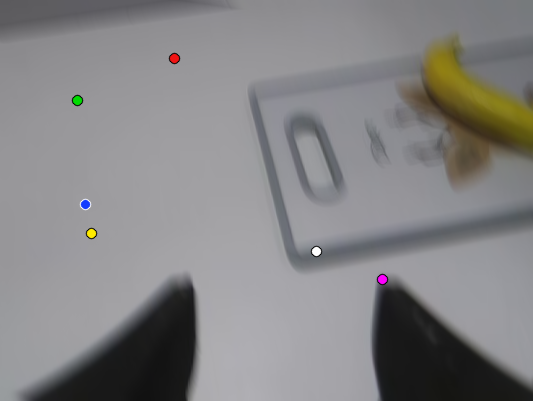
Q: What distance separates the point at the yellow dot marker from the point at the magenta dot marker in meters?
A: 0.253 m
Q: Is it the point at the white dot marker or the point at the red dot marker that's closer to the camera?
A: the point at the white dot marker
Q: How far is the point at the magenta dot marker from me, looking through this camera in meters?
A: 0.374 m
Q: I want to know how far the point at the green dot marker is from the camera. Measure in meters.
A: 0.539 m
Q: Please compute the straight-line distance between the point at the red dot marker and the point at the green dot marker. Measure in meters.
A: 0.125 m
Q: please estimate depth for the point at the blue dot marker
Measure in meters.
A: 0.442 m
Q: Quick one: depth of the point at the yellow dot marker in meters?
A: 0.421 m
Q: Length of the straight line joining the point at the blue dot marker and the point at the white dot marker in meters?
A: 0.220 m
